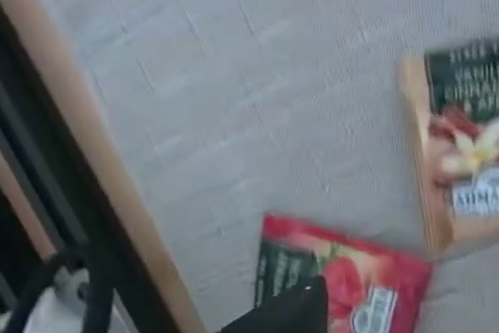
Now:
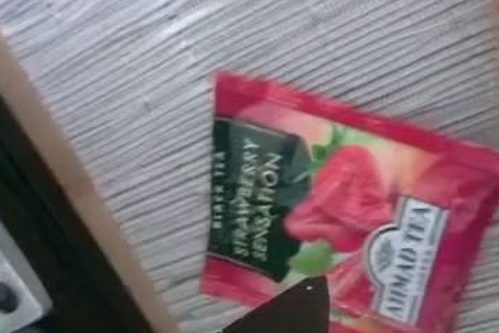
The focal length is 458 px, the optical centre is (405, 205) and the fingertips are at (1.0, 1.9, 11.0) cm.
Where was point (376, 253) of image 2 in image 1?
[357, 319]
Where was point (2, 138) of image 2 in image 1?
[126, 249]
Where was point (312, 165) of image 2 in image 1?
[319, 268]
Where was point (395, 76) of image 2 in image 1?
[366, 216]
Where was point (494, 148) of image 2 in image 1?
[420, 258]
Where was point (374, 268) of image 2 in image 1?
[356, 329]
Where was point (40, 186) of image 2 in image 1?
[145, 279]
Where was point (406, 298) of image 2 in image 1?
out of view
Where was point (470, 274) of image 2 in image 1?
[413, 331]
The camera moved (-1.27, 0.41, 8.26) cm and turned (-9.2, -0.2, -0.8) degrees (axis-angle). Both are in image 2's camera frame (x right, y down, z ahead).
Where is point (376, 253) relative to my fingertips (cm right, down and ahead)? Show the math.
In image 1: (357, 319)
Lens distortion: small
Corrected for the turn = (357, 319) rotated by (9.2, 0.2, 0.8) degrees = (359, 243)
Disparity in x = 359 − 376 = -17 px
Pixels from centre = 359 − 405 = -46 px
Depth = (focal length × move right − pixels from centre × move ahead) / disparity = (458 × (-1.27) − (-46) × 8.26) / (-17) = (-581.66 − (-379.96)) / (-17) = -201.7 / (-17) = 11.9 cm
Right of the camera = (x − centre x) × depth / focal length = (376 − 405) × 11.9 / 458 = -0.8 cm
Down from the camera = (y − centre y) × depth / focal length = (253 − 205) × 11.9 / 458 = 1.2 cm
Offset = (right, down, depth) − fingertips = (-0.8, 1.2, 11.9) − (1.0, 1.9, 11.0) = (-1.8, -0.7, 0.9) cm
Between the fingers? maybe
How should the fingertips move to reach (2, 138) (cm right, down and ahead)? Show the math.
In image 1: (126, 249)
Lens distortion: small
Corrected for the turn = (126, 249) rotated by (9.2, 0.2, 0.8) degrees = (129, 171)
Disparity in x = 129 − 2 = 127 px
Pixels from centre = 129 − 405 = -276 px
Depth = (focal length × move right − pixels from centre × move ahead) / disparity = (458 × (-1.27) − (-276) × 8.26) / 127 = (-581.66 − (-2279.76)) / 127 = 1698.1 / 127 = 13.4 cm
Right of the camera ≈ -12.0 cm
Down from the camera ≈ -2.0 cm
Offset = (right, down, depth) − fingertips = (-12.0, -2.0, 13.4) − (1.0, 1.9, 11.0) = (-13.0, -3.9, 2.4) cm
Between the fingers? no
